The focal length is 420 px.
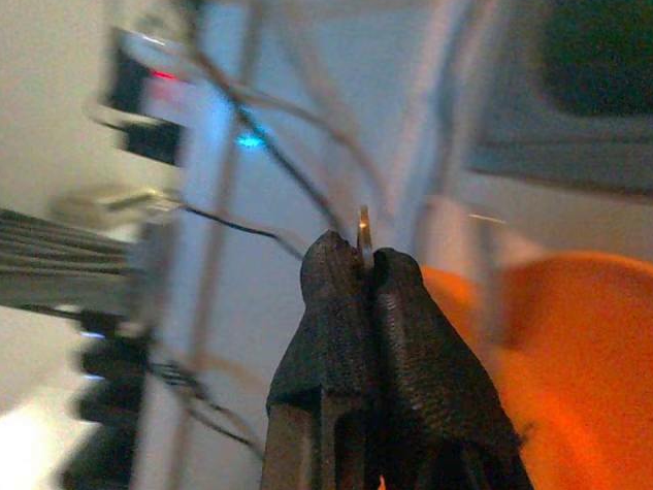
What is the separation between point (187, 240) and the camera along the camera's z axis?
0.404 meters

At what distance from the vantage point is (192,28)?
0.365 meters

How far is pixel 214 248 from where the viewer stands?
41.1 cm

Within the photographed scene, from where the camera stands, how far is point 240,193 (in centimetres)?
39.8

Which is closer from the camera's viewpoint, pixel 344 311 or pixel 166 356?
pixel 344 311

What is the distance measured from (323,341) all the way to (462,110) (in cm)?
35.5

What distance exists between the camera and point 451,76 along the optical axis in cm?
38.1

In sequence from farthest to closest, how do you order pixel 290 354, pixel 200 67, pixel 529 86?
pixel 200 67, pixel 529 86, pixel 290 354

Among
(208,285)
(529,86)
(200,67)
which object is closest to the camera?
(529,86)

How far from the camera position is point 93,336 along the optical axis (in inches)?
19.75

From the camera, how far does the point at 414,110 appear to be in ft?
1.302

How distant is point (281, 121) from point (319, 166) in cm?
5.4

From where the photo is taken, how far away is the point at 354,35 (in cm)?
37.6

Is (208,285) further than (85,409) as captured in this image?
No

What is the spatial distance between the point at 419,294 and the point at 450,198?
30.3 cm

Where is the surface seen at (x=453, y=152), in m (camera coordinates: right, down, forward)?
(0.113, -0.083, 0.375)

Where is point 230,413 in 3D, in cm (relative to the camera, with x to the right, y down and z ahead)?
(-10.6, 18.6, 46.1)

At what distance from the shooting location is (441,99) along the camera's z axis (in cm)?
38.7

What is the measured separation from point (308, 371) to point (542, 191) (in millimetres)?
211

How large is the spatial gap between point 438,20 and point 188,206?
0.942ft

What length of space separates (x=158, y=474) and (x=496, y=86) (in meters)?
0.513

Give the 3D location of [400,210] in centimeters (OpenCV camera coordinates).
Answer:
(7.3, -3.2, 41.2)

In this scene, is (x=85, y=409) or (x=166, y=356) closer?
(x=166, y=356)
